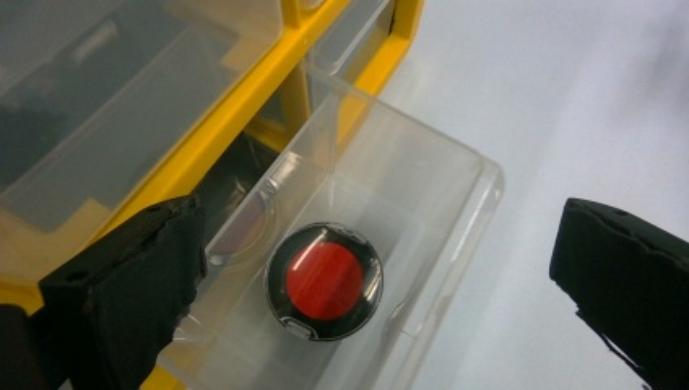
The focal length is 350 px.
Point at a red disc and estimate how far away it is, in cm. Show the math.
Location: (324, 280)
Opposite edges: (286, 281), (363, 281)
Span in the image = 363 - 286 = 77 px
True span ~ 3.9 cm
Distance = focal length * true span / span in the image = 350 * 3.9 / 77 = 17.7 cm
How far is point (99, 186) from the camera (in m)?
0.095
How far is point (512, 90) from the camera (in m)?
0.278
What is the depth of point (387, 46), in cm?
26.0
